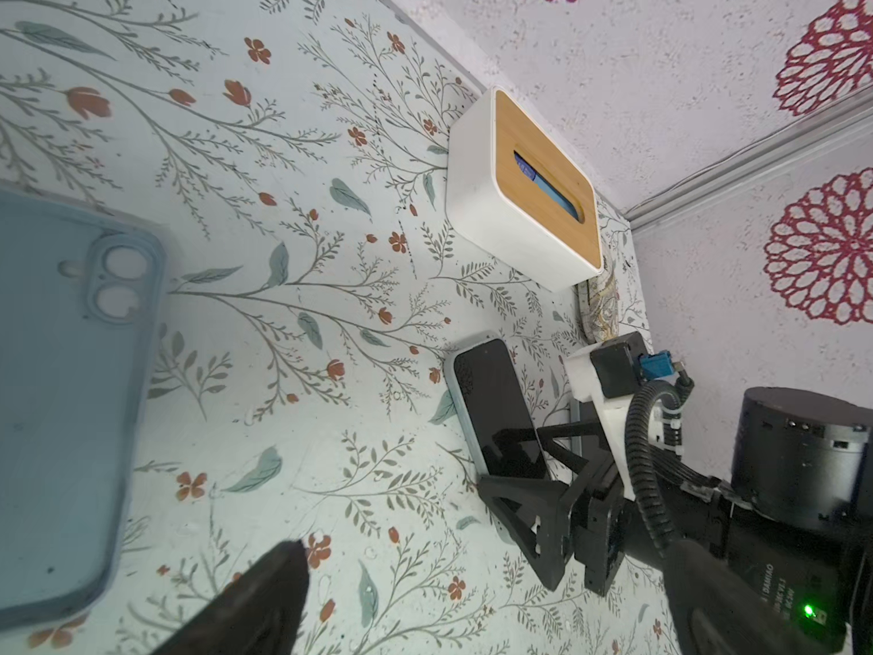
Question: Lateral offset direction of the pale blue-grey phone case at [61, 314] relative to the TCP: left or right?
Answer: left

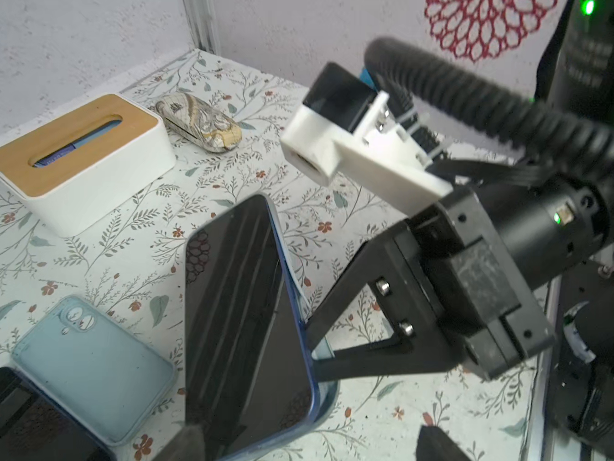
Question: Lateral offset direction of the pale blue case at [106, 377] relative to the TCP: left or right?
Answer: left

